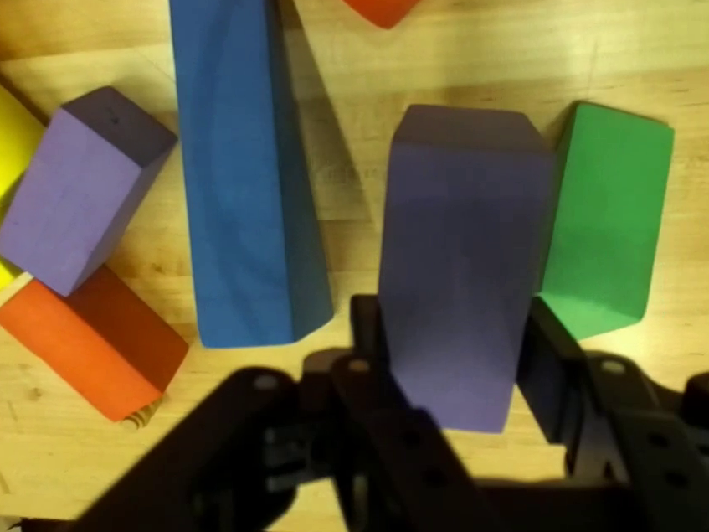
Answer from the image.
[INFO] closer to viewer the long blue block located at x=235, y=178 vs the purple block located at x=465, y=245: purple block
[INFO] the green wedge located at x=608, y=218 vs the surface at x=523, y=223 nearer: surface at x=523, y=223
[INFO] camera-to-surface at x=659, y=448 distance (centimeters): 9.4
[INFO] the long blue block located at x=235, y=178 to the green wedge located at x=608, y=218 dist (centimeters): 13.1
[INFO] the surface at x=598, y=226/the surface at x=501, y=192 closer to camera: surface at x=501, y=192
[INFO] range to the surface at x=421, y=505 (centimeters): 8.0
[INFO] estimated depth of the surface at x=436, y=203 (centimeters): 14.0
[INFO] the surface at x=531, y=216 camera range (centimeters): 13.8
